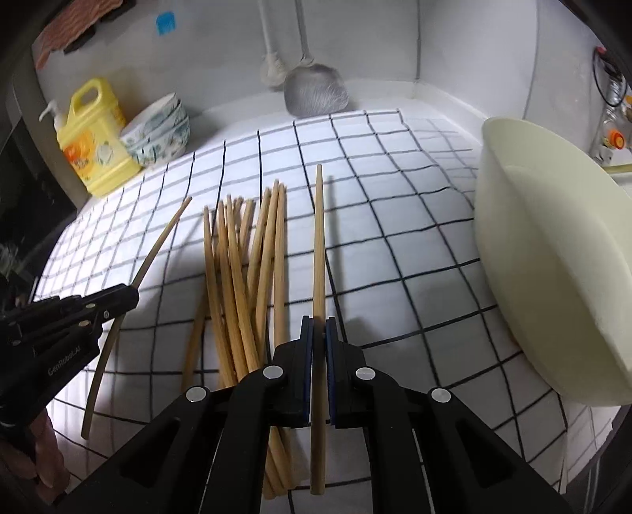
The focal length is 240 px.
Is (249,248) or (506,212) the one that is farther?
(249,248)

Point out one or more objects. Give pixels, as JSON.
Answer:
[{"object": "cream basin", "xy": [552, 256]}]

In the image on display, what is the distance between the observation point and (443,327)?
13.5 centimetres

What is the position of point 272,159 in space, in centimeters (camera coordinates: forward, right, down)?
(25.4, -5.1, -12.5)

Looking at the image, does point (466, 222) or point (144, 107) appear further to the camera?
point (144, 107)

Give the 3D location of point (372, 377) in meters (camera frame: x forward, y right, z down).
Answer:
(0.074, 0.018, 0.036)

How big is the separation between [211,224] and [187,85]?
12.44 inches

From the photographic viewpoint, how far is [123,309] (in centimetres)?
12.8

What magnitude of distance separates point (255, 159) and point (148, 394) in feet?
0.854

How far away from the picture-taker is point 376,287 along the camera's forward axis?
15.8 cm

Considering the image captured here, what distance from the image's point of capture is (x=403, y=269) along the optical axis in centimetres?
16.2

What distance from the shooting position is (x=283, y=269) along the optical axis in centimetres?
17.4

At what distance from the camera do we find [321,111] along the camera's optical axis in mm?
309

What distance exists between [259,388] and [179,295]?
5.52 inches

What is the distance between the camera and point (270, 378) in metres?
0.073

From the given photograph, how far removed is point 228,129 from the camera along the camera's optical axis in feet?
1.162

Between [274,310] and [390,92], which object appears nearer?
[274,310]

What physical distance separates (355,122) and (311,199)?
0.148 metres
